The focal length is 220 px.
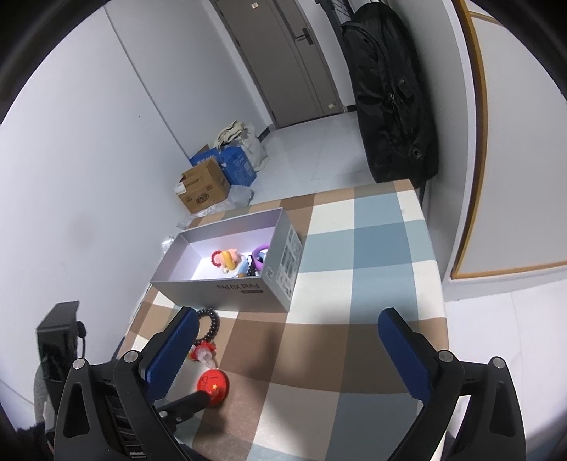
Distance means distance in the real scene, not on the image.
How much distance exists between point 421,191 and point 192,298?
0.618 meters

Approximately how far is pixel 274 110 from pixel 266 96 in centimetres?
20.9

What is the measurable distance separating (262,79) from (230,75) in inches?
16.11

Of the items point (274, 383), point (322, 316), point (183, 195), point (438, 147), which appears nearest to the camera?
point (274, 383)

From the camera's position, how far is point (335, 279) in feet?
0.735

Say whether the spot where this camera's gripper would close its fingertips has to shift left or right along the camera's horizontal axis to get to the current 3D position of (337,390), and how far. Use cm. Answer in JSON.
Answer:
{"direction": "right", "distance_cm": 3.7}

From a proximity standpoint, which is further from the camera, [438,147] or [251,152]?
[251,152]

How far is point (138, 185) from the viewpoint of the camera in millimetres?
942

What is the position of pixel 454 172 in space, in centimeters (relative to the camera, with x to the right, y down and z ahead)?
(29.8, -13.4, 29.5)

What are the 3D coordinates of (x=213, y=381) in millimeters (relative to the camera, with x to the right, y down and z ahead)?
(-77, 136, 180)

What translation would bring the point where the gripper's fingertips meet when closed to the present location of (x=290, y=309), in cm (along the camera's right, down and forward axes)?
(-0.1, 2.9, 9.1)

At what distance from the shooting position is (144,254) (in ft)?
3.228

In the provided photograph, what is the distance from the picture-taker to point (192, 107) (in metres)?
1.286

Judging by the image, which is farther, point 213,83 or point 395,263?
point 213,83

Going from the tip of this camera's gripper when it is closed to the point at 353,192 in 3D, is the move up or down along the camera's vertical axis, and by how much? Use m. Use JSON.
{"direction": "up", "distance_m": 0.117}

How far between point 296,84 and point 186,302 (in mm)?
2498

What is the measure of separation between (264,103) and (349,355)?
2.677 m

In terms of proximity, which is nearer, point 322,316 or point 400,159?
point 322,316

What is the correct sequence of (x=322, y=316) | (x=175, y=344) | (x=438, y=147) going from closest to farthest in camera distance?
(x=175, y=344) < (x=322, y=316) < (x=438, y=147)

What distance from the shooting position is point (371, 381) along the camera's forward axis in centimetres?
14.0

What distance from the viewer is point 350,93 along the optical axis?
1.867 metres

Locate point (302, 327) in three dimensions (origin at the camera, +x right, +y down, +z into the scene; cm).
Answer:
(1.2, 7.8, 19.9)

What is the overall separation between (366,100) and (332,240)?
0.298 metres

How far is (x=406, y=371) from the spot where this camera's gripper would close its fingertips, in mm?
77

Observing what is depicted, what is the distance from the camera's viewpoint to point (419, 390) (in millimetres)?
56

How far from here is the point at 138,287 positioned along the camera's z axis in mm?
925

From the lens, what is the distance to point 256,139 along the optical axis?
61.86 inches
